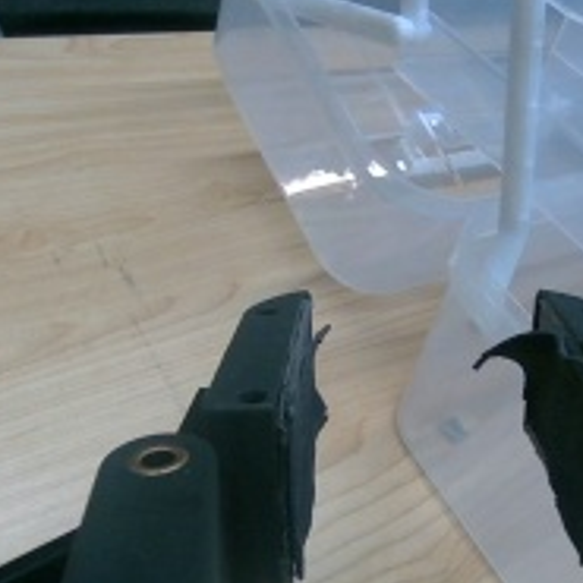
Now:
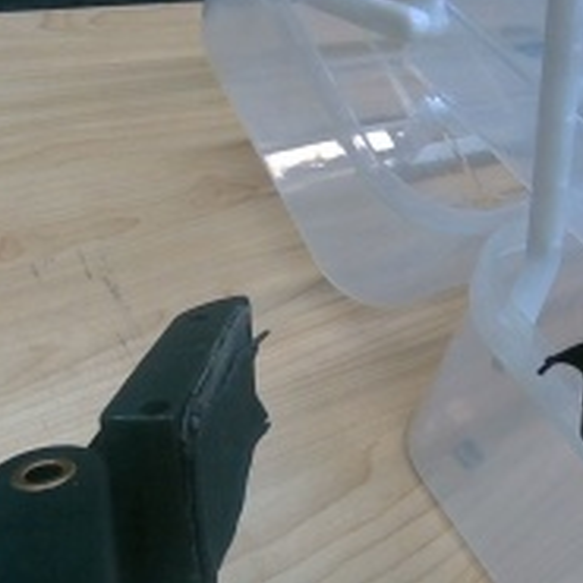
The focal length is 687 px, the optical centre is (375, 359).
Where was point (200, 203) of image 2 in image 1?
[209, 205]
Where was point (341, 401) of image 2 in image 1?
[336, 381]
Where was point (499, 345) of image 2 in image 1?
[475, 309]
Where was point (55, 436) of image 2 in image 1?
[71, 401]
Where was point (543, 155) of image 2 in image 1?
[511, 138]
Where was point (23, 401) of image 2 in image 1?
[44, 371]
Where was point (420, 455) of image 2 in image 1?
[408, 427]
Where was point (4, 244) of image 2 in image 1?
[30, 235]
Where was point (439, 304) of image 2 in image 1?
[429, 299]
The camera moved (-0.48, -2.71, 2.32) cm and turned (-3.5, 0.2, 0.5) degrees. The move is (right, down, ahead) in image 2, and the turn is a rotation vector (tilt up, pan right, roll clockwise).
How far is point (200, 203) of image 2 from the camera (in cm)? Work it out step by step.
Match in image 1: (209, 205)
Lens distortion: small
Corrected for the turn = (209, 205) rotated by (3.5, -0.2, -0.5) degrees = (202, 162)
Parallax in y = 162 − 203 = -41 px
Pixels from centre = 162 − 359 = -197 px
Depth = (focal length × move down − pixels from centre × move ahead) / parallax = (687 × (-2.71) − (-197) × 2.32) / (-41) = (-1861.77 − (-457.04)) / (-41) = -1404.73 / (-41) = 34.3 cm
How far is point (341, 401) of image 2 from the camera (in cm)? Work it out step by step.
Match in image 1: (336, 381)
Lens distortion: small
Corrected for the turn = (336, 381) rotated by (3.5, -0.2, -0.5) degrees = (334, 339)
Parallax in y = 339 − 401 = -62 px
Pixels from centre = 339 − 359 = -20 px
Depth = (focal length × move down − pixels from centre × move ahead) / parallax = (687 × (-2.71) − (-20) × 2.32) / (-62) = (-1861.77 − (-46.4)) / (-62) = -1815.37 / (-62) = 29.3 cm
